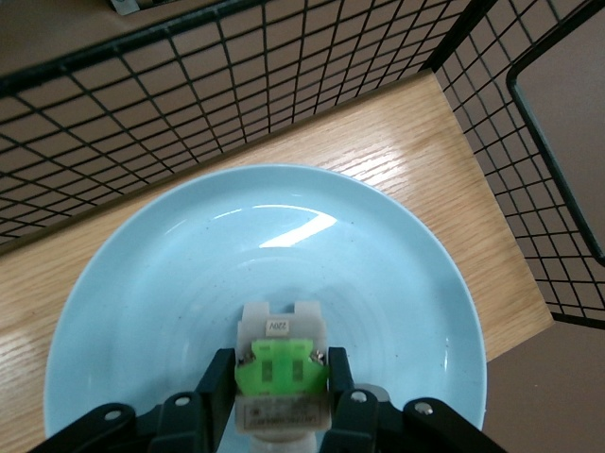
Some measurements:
Query: is the camera less than 11 cm away from the surface at (234, 347)
Yes or no?
Result: no
Query: Along the viewing direction, how far away is the surface at (269, 143)? Roughly is fine. Reply in plain English.
Result: The surface at (269, 143) appears at a camera distance of 18 cm.
Query: What's the straight distance from the surface at (227, 206) over to the surface at (566, 164)? Roughly is fine. Reply in plain English.
Result: In the real scene, the surface at (227, 206) and the surface at (566, 164) are separated by 38 cm, point to point.
Query: How far is it from the surface at (269, 143) over to the surface at (289, 152)? Roughly is fine. Reply in plain English.
Result: From the surface at (269, 143) to the surface at (289, 152) it is 1 cm.
Query: what depth is the surface at (566, 164) at
Roughly is fine. Reply in plain English.
Result: The surface at (566, 164) sits 38 cm from the camera.
Query: What's the distance from my viewpoint to the surface at (227, 206)? Roughly is fine. Reply in plain English.
Result: The camera is separated from the surface at (227, 206) by 17 cm.
Query: Where along the depth axis is the surface at (220, 238), counting from the camera? Roughly is fine. Reply in plain English.
Result: Along the camera's viewing axis, the surface at (220, 238) is 17 cm out.
Query: The surface at (289, 152) is less than 9 cm from camera, true? Yes or no?
Result: no
